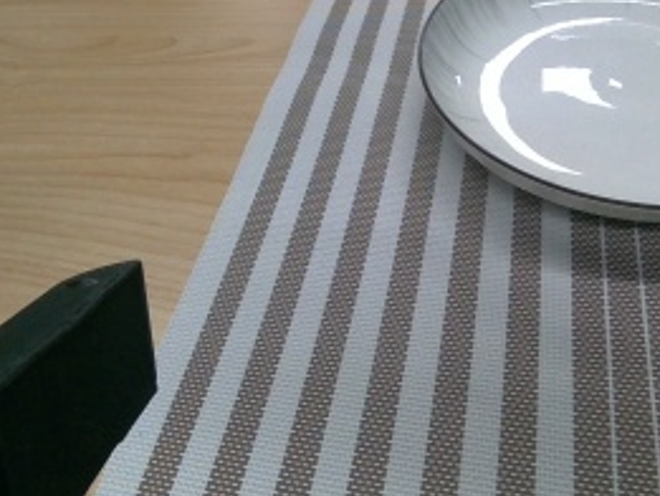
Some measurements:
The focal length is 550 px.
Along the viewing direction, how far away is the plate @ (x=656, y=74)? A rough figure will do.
24 centimeters or so.

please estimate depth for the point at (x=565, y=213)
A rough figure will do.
Somewhere near 22 centimeters.

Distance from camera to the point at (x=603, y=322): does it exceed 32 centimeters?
No

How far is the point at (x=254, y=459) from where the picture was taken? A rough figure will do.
It's 18 centimeters away.

